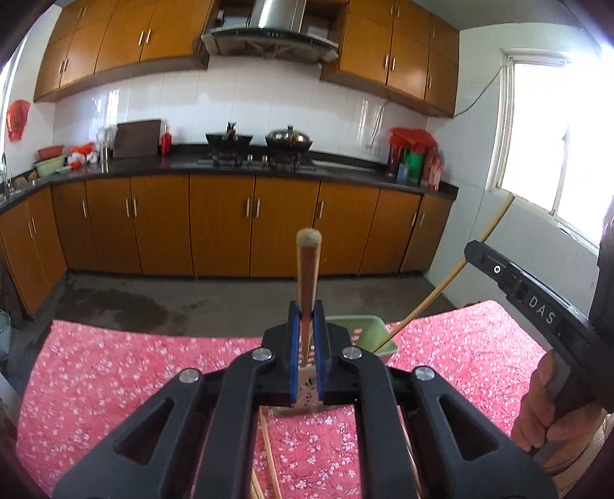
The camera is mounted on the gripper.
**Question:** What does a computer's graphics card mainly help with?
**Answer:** Rendering images and video

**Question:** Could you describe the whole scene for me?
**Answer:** This is a kitchen with brown cabinets, a dark countertop, a stove with cookware on it and a range hood above. In the foreground, a dark gripper is over a table with a reddish-pink floral cloth, near a pale green holder and some long thin sticks. A bright window is on the right, and part of another dark robot arm marked "DAS" is visible with a hand near it.

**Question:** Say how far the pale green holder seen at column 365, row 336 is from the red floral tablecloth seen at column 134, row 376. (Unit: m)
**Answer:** 0.352

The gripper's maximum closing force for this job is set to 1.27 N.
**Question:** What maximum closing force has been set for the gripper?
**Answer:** 1.27 N

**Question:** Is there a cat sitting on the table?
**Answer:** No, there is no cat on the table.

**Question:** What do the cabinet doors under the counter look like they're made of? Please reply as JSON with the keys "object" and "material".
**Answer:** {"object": "cabinet doors", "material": "wood"}

